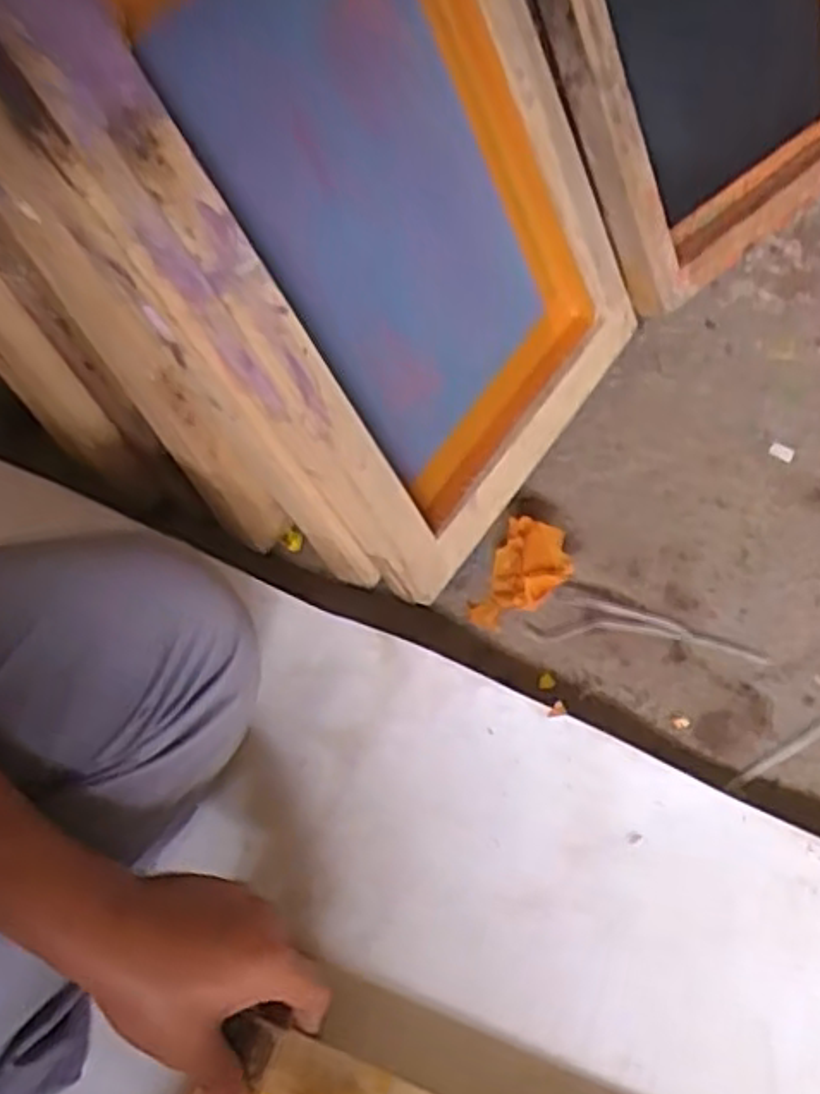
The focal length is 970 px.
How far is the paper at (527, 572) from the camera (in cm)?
71.7
